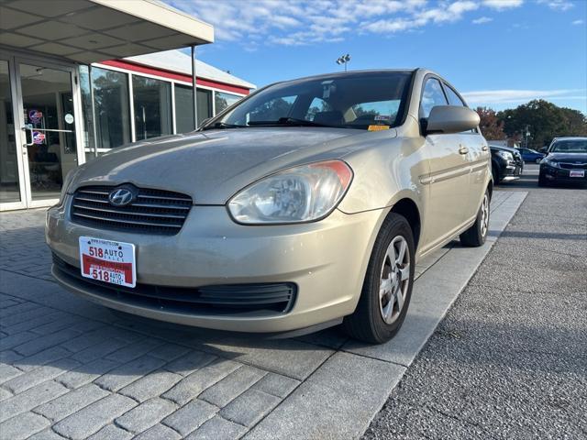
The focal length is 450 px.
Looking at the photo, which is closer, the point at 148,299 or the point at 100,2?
the point at 148,299

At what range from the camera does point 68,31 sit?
6.55m

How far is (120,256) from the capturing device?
1984mm

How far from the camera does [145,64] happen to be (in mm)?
9922

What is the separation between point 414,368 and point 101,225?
1670 millimetres

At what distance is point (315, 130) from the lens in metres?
2.67

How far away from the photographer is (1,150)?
26.1ft

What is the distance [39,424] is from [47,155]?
7641 mm

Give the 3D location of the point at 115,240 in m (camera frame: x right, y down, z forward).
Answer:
(-0.80, 0.09, 2.01)

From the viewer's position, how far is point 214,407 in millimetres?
1838

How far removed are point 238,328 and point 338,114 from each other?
169 centimetres

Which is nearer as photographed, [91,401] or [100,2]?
[91,401]

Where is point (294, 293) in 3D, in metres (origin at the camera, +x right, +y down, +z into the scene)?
(0.01, 0.31, 1.87)

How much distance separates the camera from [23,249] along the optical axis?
15.2 ft

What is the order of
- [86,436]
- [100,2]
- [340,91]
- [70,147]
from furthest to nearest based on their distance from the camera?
1. [70,147]
2. [100,2]
3. [340,91]
4. [86,436]

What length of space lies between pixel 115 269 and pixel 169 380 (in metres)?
0.57

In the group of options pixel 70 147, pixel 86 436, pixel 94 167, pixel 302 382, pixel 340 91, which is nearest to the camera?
pixel 86 436

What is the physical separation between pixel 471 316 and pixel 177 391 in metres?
1.87

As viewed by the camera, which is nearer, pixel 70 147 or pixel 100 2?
pixel 100 2

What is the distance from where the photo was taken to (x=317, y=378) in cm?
206

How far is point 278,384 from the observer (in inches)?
79.3

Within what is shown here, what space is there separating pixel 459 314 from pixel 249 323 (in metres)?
1.62

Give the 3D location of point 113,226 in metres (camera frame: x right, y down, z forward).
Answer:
(-0.85, 0.03, 2.11)
